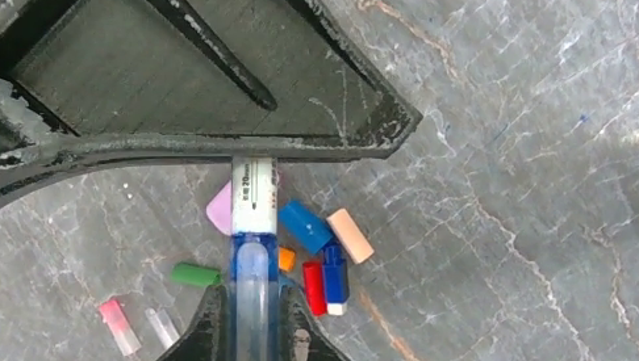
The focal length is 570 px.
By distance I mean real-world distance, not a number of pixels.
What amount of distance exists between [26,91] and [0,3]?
1.8 centimetres

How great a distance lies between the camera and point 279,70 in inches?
5.13

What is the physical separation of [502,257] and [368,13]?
0.464 feet

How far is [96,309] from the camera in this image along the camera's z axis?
1.258 ft

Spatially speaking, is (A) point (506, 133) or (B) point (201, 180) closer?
(A) point (506, 133)

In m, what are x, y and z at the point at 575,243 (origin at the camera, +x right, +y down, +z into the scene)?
(0.123, 0.032, 0.287)

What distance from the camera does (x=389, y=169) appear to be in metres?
0.307

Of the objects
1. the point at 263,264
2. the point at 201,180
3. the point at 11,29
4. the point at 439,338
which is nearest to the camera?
the point at 11,29

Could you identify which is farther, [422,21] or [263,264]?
[422,21]

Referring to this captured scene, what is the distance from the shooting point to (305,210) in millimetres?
318

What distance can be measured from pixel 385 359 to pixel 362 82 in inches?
9.02

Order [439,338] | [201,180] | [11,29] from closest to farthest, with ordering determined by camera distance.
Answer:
[11,29], [439,338], [201,180]

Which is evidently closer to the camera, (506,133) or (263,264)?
(263,264)

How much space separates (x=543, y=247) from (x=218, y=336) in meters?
0.229

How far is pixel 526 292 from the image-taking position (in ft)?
0.976

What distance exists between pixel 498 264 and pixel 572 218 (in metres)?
0.041

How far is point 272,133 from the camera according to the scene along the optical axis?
13.0cm

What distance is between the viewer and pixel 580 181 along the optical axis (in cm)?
28.2

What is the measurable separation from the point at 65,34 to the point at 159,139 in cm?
2.9

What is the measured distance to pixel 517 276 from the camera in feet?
0.975

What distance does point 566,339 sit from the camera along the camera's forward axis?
0.296 m

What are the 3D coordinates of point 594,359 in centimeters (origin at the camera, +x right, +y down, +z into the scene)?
(13.8, 9.1, 29.4)

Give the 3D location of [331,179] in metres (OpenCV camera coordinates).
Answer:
(0.006, 0.000, 0.317)
